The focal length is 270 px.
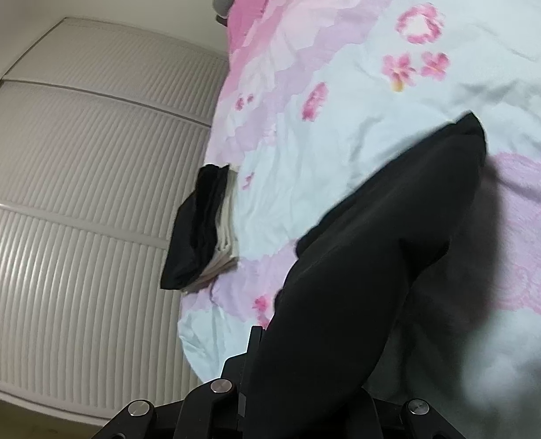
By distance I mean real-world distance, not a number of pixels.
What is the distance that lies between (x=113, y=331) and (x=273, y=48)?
50.64 inches

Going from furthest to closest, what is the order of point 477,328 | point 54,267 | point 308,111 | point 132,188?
point 132,188 > point 54,267 > point 308,111 > point 477,328

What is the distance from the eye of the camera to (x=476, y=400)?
4.56 inches

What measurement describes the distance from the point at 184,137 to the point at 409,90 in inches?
64.46

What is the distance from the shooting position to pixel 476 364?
13.0cm

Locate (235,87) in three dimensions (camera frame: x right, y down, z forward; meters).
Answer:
(-0.133, -0.505, 0.941)

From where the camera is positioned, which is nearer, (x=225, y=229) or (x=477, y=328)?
(x=477, y=328)

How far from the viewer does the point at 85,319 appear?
38.93 inches

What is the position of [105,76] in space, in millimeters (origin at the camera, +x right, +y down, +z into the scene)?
(-1164, -1074, 1486)

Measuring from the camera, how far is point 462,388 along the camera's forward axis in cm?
13.0

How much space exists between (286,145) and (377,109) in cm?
20.3

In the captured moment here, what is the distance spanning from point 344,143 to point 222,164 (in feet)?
1.697

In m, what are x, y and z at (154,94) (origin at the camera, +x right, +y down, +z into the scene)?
(-0.807, -0.906, 1.649)

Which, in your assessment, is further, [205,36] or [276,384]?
[205,36]

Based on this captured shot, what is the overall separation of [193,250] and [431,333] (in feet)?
1.539

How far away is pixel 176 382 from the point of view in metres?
1.107

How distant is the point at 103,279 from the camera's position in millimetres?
1107

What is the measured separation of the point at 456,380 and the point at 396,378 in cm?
5.4

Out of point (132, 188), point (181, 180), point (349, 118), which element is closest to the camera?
point (349, 118)

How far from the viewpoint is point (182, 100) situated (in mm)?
1757

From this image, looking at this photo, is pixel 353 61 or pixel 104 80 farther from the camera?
pixel 104 80

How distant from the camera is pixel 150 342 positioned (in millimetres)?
1121

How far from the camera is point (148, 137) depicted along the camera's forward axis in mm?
1532
